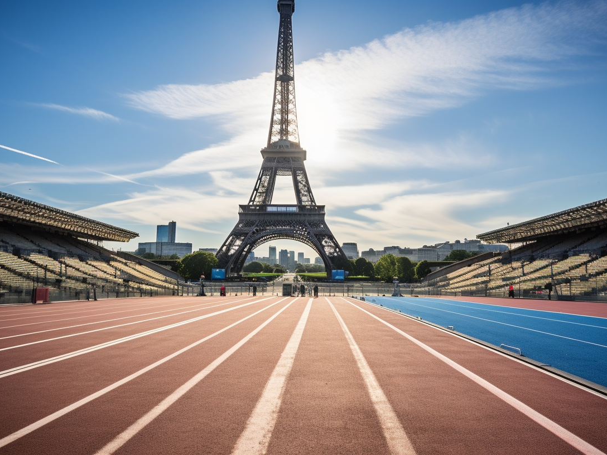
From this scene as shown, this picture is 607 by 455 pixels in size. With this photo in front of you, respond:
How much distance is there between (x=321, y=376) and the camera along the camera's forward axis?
574cm

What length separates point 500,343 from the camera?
9010mm

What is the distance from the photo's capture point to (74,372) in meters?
5.84

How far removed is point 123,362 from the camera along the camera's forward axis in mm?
6518

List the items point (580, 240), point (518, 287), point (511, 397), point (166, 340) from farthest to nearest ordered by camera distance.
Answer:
point (580, 240) → point (518, 287) → point (166, 340) → point (511, 397)

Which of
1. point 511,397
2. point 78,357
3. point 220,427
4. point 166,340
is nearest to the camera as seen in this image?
point 220,427

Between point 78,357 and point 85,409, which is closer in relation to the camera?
point 85,409

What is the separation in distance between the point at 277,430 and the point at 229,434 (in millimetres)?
464

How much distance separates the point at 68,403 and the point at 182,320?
9.08m

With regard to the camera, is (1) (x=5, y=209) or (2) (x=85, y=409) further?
(1) (x=5, y=209)

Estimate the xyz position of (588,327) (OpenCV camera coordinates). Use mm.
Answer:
(9020, 3175, 11945)

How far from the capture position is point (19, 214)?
34.0m

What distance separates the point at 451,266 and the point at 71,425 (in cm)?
5873

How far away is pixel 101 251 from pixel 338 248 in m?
31.7

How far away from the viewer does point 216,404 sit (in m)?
4.42

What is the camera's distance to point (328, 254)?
2184 inches

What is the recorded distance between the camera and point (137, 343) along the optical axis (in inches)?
332

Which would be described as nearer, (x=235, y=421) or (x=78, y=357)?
(x=235, y=421)

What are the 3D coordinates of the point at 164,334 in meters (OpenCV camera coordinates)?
(-3.59, 2.76, 9.79)

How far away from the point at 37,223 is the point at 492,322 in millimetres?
40977

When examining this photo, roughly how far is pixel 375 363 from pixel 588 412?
307 centimetres

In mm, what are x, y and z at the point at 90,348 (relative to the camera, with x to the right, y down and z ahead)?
(-4379, 2488, 7822)

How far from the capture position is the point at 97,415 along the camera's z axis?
407 centimetres
